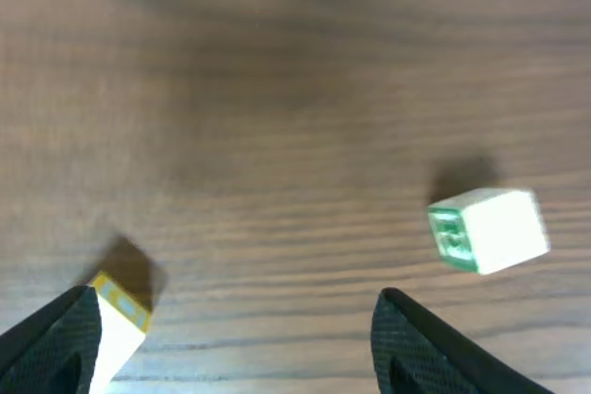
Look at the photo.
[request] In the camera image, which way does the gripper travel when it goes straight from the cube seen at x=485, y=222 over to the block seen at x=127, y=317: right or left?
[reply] Left.
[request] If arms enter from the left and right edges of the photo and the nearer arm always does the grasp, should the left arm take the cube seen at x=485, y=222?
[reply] No.
